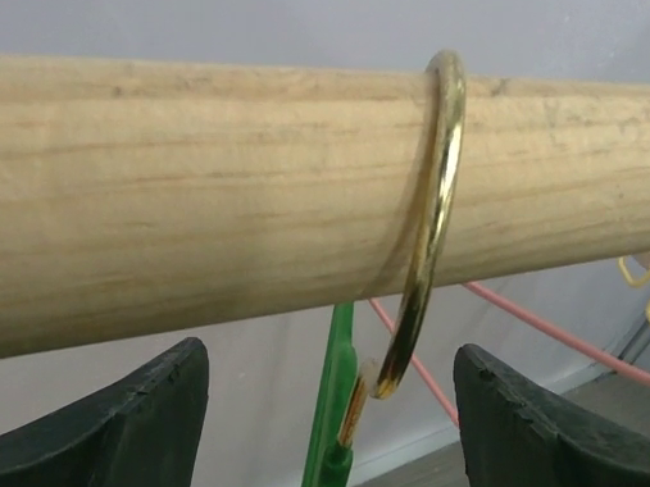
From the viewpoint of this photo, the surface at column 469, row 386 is twelve centimetres away.
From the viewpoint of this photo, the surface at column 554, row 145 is seven centimetres away.
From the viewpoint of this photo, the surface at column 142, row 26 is twenty-five centimetres away.
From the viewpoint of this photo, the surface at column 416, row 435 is sixty-nine centimetres away.
